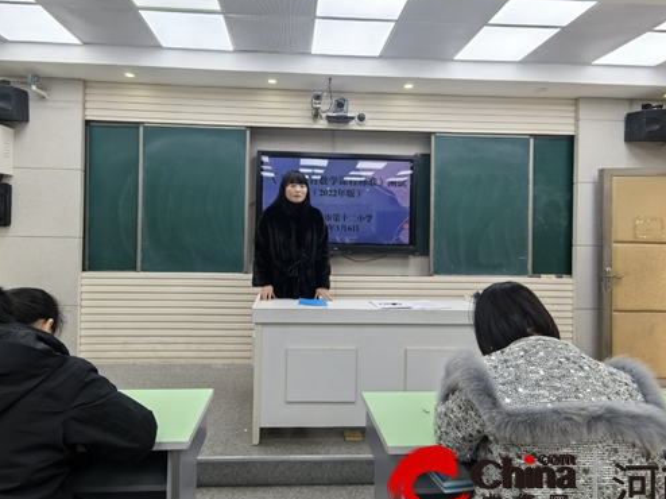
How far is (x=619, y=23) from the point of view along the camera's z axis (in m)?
3.05

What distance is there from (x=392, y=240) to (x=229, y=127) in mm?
1959

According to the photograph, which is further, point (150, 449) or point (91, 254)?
point (91, 254)

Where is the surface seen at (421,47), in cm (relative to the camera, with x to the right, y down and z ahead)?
(72, -166, 347)

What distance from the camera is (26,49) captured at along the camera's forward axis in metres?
3.36

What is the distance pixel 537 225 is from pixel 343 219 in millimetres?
1954

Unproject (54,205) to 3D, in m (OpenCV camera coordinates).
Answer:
(-2.59, -0.41, 3.86)

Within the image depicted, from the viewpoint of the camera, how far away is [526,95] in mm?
4187

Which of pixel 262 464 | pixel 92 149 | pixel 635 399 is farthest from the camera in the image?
pixel 92 149

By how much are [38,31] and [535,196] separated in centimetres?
465

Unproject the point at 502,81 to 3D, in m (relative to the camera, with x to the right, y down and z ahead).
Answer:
(1.51, -1.51, 3.82)

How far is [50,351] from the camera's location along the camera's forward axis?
1121 mm

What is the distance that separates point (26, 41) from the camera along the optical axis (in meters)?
3.33

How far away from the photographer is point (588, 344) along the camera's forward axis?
4.43 m

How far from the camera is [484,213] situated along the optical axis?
433 cm

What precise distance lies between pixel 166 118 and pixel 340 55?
1.75 metres

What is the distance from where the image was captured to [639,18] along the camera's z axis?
2.97m

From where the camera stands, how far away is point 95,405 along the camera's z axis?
1140 mm

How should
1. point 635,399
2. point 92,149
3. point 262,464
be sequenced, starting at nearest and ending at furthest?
1. point 635,399
2. point 262,464
3. point 92,149

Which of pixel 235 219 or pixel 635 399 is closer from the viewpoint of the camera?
pixel 635 399

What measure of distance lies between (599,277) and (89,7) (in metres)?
4.95

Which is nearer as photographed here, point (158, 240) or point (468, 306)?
point (468, 306)

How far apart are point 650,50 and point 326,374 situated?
3.68 metres
